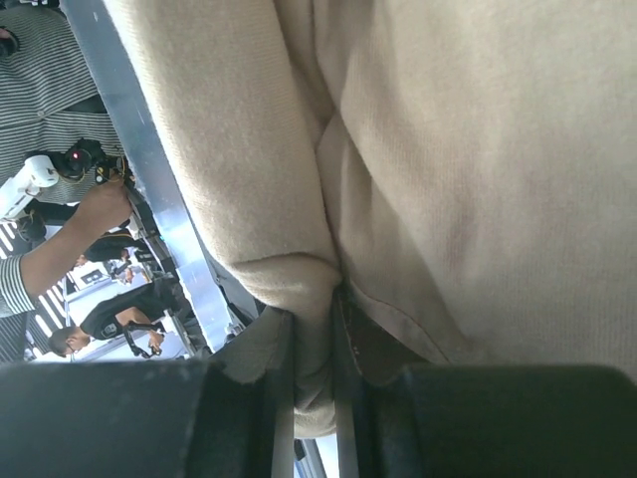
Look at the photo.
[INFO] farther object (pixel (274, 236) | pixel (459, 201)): Pixel (274, 236).
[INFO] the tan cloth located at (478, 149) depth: 0.083 m.
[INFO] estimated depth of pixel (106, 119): 0.797 m.
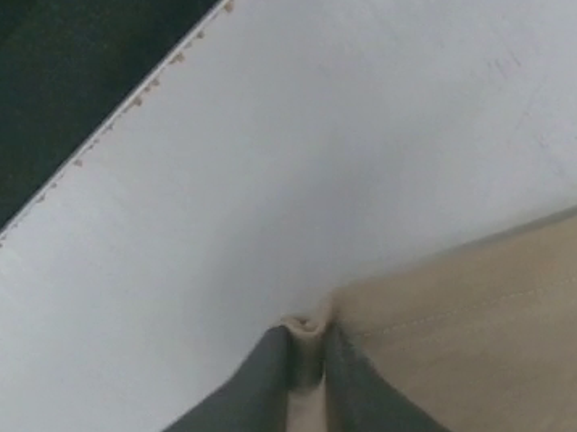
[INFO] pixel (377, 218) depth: 0.137 m.
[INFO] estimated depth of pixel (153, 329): 0.144 m.
